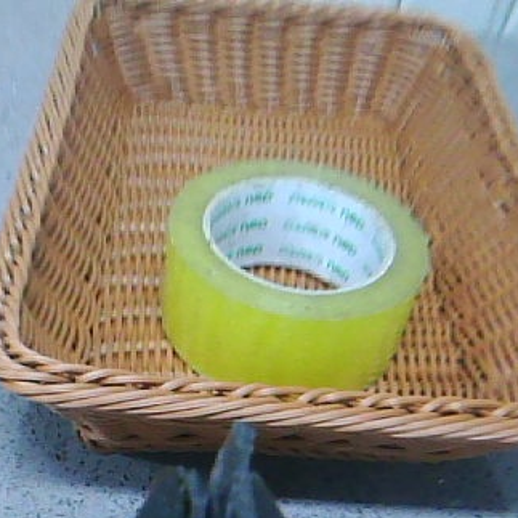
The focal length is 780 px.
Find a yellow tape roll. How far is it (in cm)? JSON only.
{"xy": [319, 220], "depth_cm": 36.9}
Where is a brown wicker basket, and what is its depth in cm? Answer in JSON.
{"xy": [515, 356], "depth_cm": 33.7}
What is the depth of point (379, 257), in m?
0.34
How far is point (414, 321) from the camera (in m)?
0.38
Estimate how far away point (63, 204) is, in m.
0.36
